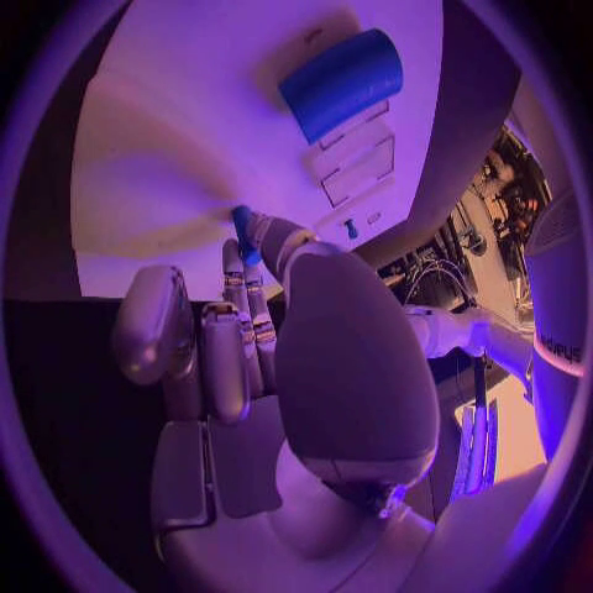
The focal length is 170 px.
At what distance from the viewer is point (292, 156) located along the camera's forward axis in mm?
109

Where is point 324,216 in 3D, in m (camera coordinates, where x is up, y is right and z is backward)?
(0.077, 0.039, -0.192)

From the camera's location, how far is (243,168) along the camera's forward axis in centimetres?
10.3

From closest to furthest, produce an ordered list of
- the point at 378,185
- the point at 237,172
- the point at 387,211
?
the point at 237,172 → the point at 378,185 → the point at 387,211

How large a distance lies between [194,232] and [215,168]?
60mm

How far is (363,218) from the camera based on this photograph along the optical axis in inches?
8.42

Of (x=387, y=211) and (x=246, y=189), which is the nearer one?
(x=246, y=189)

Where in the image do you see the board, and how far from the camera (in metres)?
(187,137), 0.067 metres

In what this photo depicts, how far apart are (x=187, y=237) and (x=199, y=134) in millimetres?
84

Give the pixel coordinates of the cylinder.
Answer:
(342,83)

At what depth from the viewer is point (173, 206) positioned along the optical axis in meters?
0.100

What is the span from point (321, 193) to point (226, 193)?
93mm

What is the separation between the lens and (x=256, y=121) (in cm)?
7.8

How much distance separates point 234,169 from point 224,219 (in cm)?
4.5

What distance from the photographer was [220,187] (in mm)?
108

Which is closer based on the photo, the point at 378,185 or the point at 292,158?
the point at 292,158

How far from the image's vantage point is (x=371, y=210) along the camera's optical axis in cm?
20.2

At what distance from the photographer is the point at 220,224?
0.141m

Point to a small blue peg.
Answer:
(243, 234)

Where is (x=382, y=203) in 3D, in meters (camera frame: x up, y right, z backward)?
(0.103, 0.126, -0.198)
